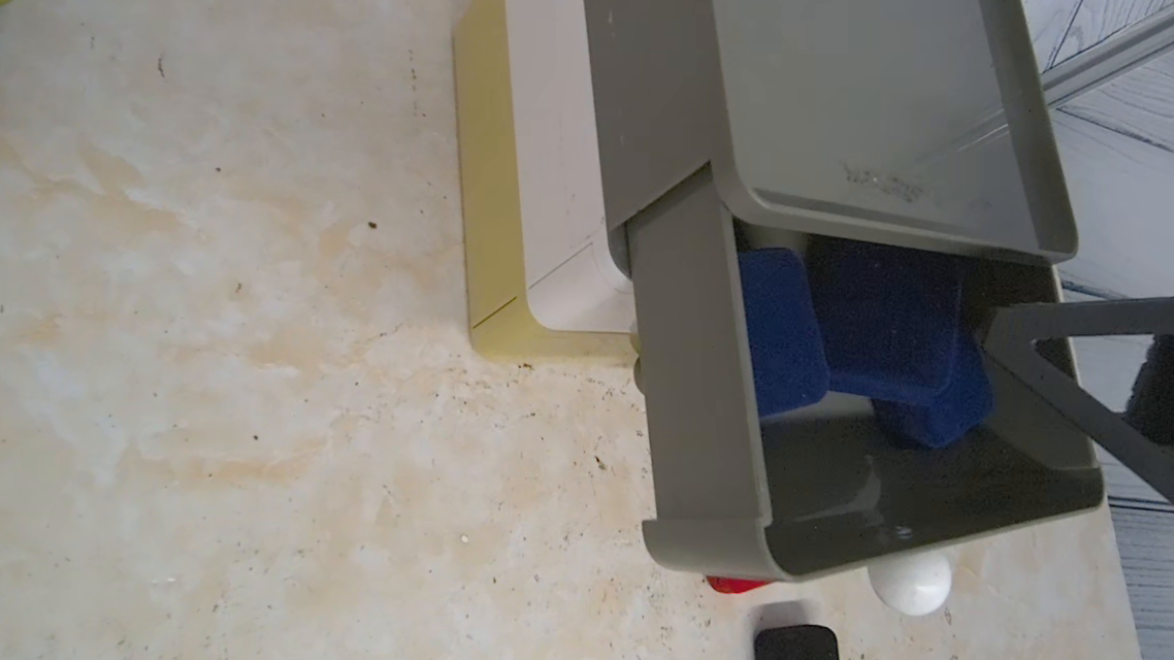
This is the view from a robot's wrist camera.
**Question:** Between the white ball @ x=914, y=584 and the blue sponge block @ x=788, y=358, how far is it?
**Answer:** around 3.4 inches

